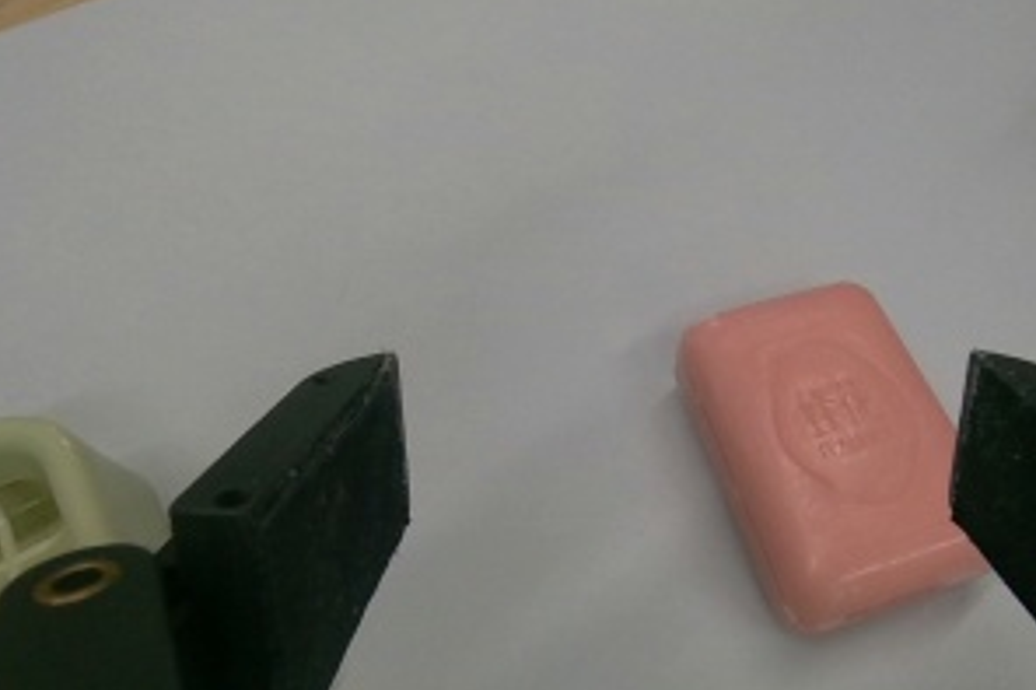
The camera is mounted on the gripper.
Q1. What's the real length of the pink soap bar, longest dimension in centimetres? Number only.
A1. 7

Q2. Tell me the width of the pink soap bar in the real world. Report lengths in centimetres. Number only.
A2. 5

Q3. Where along the depth axis is the pink soap bar, counting from the camera in centimetres? Number only.
A3. 17

